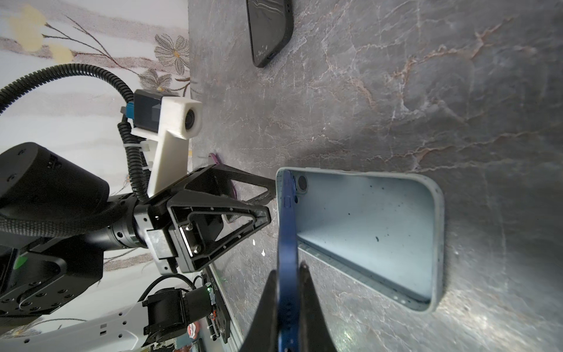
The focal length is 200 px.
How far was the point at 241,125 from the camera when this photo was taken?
1.031ft

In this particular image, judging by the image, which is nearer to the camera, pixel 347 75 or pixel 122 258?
pixel 347 75

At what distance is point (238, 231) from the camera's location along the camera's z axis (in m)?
0.179

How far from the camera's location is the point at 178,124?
167 millimetres

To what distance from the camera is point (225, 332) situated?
0.435m

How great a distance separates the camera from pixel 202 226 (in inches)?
6.98

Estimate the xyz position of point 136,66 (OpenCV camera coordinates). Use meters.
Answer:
(-0.429, -0.270, 0.559)

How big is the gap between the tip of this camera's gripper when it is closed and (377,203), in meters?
0.078

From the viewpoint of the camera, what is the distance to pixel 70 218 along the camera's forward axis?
0.550ft

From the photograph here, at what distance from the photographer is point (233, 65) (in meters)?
0.322

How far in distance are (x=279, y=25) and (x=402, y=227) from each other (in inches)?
7.83

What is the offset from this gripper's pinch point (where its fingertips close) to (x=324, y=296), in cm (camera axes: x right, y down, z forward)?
(3.4, 6.1, 9.1)

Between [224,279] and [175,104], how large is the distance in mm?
405

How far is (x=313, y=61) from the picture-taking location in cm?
17.6

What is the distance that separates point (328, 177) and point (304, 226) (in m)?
0.057

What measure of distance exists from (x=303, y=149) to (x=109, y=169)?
66.1cm

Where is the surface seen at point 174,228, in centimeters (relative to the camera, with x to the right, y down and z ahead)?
(-9.5, 4.6, 16.5)

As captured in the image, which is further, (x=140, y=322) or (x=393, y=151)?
(x=140, y=322)

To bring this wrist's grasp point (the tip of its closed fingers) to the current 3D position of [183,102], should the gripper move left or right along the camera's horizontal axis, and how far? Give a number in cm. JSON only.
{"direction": "left", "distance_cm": 8.6}

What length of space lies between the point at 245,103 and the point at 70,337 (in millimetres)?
458

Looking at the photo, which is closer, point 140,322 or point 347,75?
point 347,75

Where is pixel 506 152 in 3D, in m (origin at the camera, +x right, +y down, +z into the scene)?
(0.094, -0.007, 0.086)

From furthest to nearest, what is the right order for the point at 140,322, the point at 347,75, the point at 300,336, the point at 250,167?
1. the point at 140,322
2. the point at 250,167
3. the point at 347,75
4. the point at 300,336

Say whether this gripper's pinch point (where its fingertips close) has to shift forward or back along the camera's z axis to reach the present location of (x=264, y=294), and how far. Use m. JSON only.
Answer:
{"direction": "back", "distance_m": 0.018}

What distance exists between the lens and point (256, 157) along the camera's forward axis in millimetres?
279

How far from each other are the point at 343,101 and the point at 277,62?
0.346 feet

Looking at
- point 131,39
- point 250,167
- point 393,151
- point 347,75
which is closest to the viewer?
point 393,151
